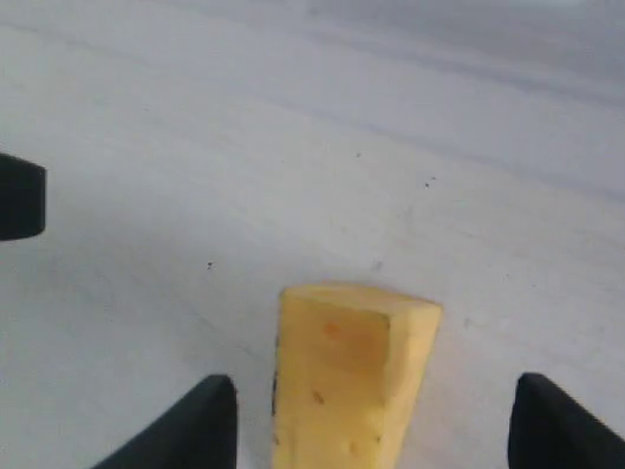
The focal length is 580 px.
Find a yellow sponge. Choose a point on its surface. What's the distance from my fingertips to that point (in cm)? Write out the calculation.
Where the fingertips would meet: pixel (372, 413), depth ≈ 12.0 cm
Yellow sponge: pixel (349, 402), depth ≈ 15.2 cm
Forward = object depth - fingertip depth = 15.2 - 12.0 = 3.2 cm
Right of the fingertips ≈ -0.6 cm
Down from the fingertips ≈ 0.5 cm
Straight-line distance = √(forward² + right² + down²) = √(3.2² + (-0.6)² + 0.5²) = 3.3 cm
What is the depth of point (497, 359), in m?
0.177
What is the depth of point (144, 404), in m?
0.207
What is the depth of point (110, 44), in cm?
28.2
